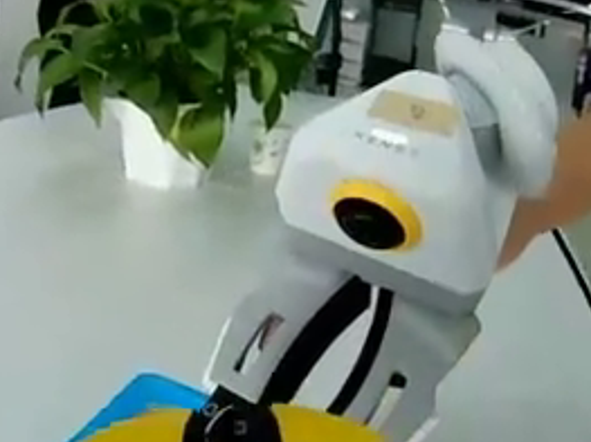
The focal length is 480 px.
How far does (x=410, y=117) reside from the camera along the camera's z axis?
0.410 feet

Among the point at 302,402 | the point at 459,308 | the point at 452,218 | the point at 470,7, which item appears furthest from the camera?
the point at 470,7

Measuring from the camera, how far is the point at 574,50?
4.944 m

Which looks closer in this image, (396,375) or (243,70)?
(396,375)

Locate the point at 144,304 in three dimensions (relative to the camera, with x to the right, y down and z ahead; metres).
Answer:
(-0.129, 0.074, 0.394)

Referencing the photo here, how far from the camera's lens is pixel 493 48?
0.429 feet

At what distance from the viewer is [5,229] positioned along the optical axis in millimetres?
471

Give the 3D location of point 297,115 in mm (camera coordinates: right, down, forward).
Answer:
(9, -294, 1309)

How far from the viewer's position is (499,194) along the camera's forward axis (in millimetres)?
137

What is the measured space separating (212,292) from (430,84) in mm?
335

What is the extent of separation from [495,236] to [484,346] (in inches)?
11.96

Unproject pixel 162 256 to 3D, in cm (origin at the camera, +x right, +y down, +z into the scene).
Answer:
(-13.7, 3.8, 47.8)

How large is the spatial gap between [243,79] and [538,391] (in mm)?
493

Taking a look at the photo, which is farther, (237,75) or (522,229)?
(237,75)

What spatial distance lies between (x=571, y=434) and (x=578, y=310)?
0.213 meters

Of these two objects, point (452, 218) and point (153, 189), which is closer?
point (452, 218)

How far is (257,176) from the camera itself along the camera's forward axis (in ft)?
2.502

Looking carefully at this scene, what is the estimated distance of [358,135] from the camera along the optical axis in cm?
12.5

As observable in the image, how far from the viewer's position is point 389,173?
123mm

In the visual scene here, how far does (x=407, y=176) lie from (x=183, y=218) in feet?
1.581

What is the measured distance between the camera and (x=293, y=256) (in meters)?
0.180

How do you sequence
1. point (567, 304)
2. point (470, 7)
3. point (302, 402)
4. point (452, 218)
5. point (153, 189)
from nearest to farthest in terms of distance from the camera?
1. point (452, 218)
2. point (302, 402)
3. point (567, 304)
4. point (153, 189)
5. point (470, 7)

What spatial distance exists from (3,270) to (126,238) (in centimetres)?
14.6
